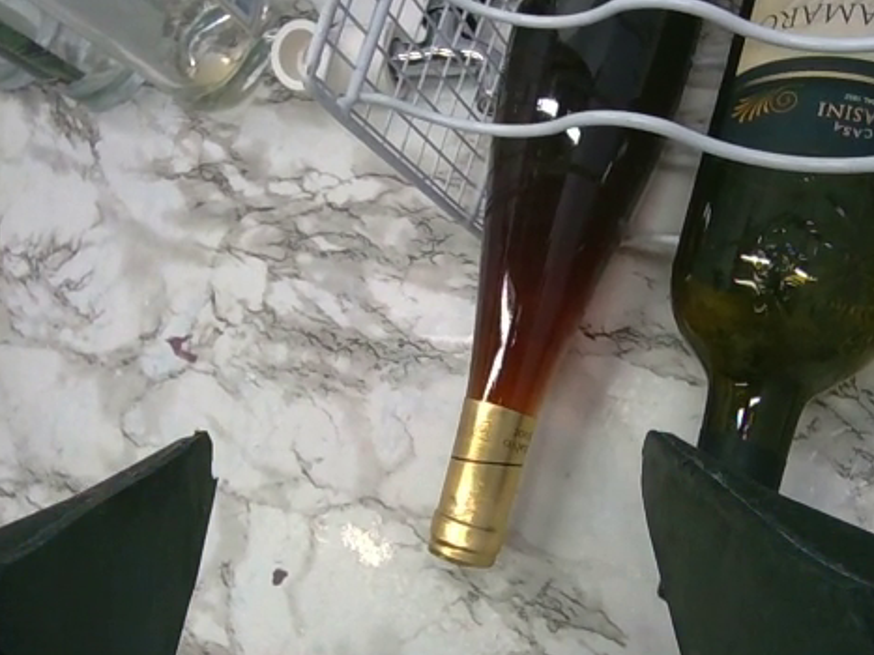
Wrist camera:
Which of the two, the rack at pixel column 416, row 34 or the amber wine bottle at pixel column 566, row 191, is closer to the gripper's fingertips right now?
amber wine bottle
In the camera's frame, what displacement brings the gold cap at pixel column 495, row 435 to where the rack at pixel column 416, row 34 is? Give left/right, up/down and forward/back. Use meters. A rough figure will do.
left 0.03, up 0.19, forward 0.09
